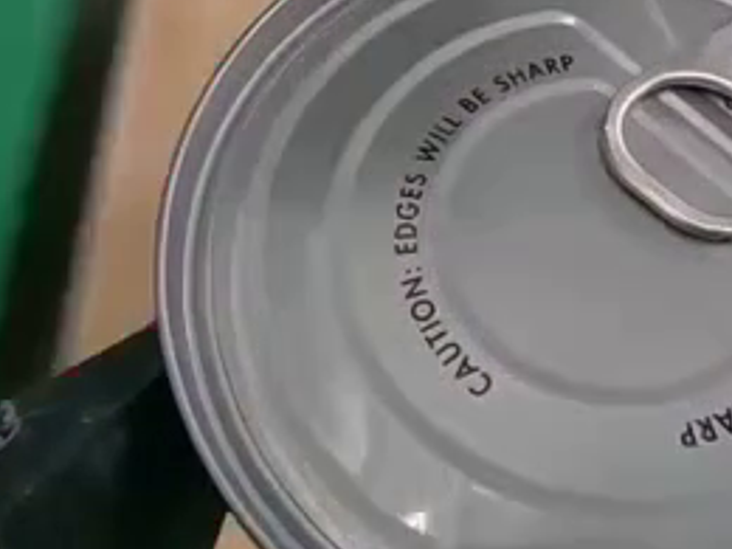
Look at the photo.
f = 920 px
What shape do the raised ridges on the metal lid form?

They form curved, concentric rings that follow the round rim.

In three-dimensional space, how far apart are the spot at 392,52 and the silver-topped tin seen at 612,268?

3.1 cm

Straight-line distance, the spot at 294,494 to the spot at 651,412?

3.0 cm

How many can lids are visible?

Just one.

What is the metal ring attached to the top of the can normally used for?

It is pulled to open the can's lid.

